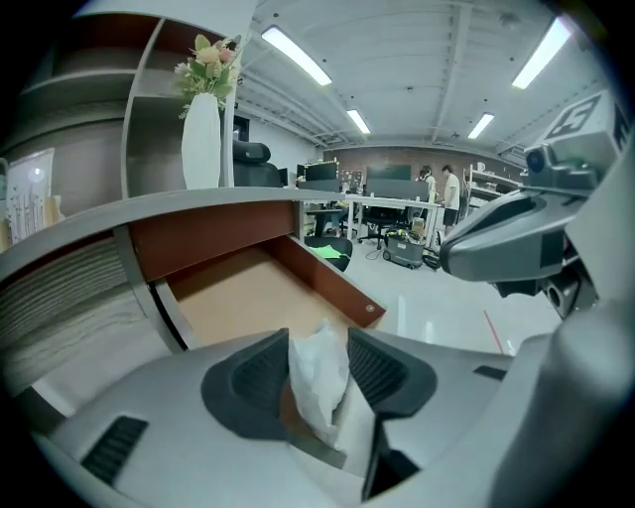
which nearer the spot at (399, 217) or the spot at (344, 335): The spot at (344, 335)
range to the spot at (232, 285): 0.19 metres
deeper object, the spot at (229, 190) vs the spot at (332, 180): The spot at (332, 180)
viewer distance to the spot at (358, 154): 4.19 metres
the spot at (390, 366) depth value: 0.06 metres
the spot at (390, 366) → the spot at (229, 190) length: 0.14 metres
